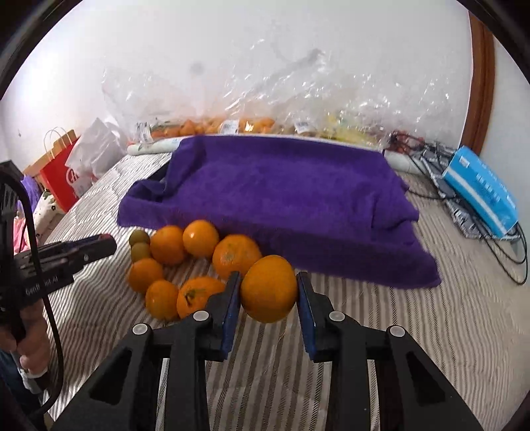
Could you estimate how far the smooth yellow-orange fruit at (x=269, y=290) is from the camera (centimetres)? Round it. Maybe 10cm.
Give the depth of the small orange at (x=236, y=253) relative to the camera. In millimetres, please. It's roughly 160mm from the lens.
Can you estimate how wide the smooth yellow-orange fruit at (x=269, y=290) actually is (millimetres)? The smooth yellow-orange fruit at (x=269, y=290): about 29mm.
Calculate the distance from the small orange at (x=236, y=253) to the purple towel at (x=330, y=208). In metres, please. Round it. My estimate is 0.13m.
